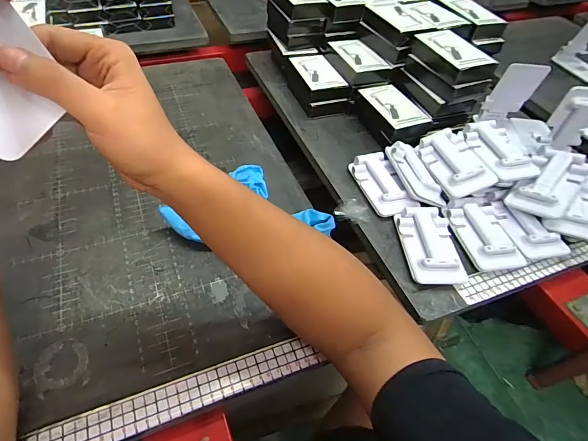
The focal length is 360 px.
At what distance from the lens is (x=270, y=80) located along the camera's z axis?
27.78 inches

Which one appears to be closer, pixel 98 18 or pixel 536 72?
pixel 536 72

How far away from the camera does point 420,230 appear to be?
1.580ft

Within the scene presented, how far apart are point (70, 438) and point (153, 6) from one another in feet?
2.653

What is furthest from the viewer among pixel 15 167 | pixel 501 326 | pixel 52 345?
pixel 501 326

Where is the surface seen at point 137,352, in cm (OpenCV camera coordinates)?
(-16.0, 13.3, 36.4)

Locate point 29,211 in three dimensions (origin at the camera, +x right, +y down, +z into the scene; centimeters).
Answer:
(-34.5, -1.2, 45.3)

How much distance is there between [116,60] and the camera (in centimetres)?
22.5

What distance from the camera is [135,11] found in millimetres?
758

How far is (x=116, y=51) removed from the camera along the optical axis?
0.226m

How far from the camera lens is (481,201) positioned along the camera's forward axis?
518mm

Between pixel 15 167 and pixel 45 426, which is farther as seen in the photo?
pixel 15 167

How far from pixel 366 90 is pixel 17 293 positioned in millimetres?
564

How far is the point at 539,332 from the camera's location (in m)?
1.255

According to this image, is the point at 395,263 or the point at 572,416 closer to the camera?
the point at 395,263

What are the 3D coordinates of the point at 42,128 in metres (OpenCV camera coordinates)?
(-0.153, -0.056, 0.209)

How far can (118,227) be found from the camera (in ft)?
1.492

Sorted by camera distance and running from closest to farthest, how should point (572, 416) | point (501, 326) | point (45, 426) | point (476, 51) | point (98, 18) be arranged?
point (45, 426)
point (476, 51)
point (98, 18)
point (572, 416)
point (501, 326)

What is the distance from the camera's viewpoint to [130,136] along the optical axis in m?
0.218

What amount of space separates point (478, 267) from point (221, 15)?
801mm

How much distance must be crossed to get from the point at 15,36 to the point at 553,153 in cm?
60.1

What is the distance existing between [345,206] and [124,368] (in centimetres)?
33.6

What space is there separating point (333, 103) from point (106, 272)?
1.485ft
